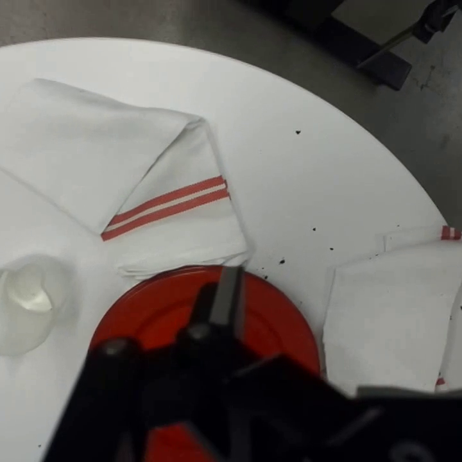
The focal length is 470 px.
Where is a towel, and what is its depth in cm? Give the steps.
Pixel: (115, 158)
Opposite edges: (29, 82), (239, 262)
Size in pixels = √((239 − 29)² + (262 − 82)²) = 277 px
Real size ≈ 27.8 cm
Depth = focal length × real size ÷ size in pixels = 470 × 27.8 ÷ 277 = 47.2 cm
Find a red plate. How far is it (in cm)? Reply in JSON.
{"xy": [149, 313], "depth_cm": 50.0}
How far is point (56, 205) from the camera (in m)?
0.487
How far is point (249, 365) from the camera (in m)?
0.099
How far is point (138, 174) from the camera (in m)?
0.486
